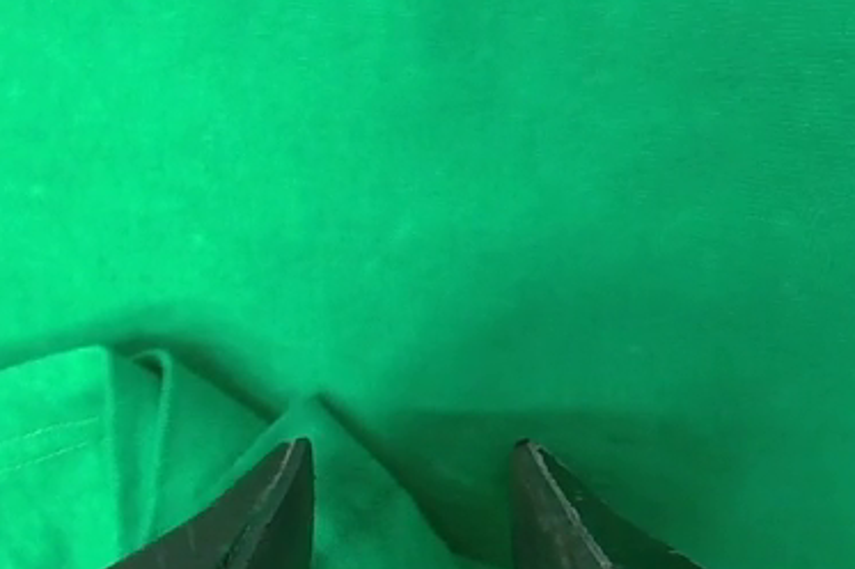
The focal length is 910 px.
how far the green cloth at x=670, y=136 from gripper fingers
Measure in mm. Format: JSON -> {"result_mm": 65}
